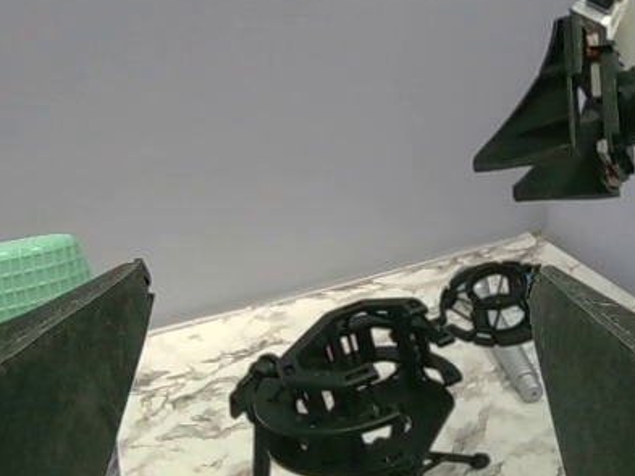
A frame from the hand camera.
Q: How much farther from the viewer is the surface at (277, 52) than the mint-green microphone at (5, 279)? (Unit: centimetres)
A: ~54.9 cm
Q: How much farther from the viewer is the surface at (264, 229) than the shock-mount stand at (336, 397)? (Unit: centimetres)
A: ~53.5 cm
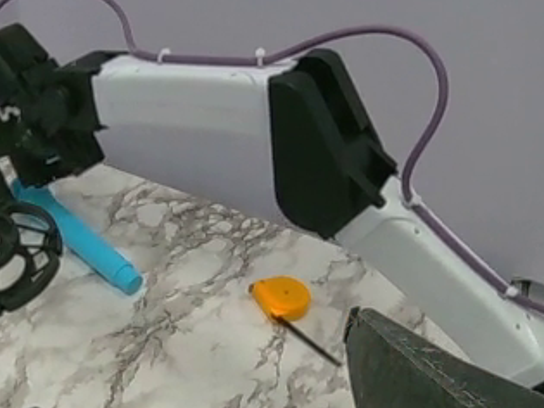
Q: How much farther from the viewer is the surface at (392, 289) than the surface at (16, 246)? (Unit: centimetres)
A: ~39.5 cm
